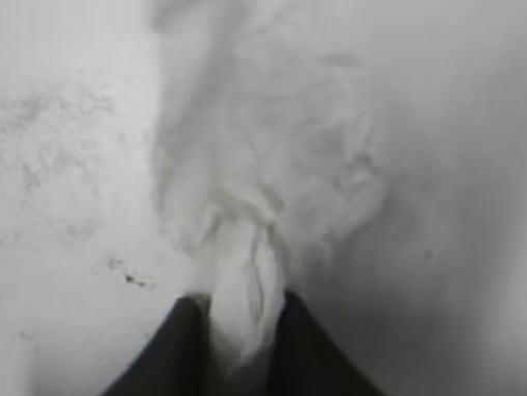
Relative move from jaws to the wad @ (262, 176)? A rough figure will do.
5 mm to the right, then 41 mm up, then 3 mm back.
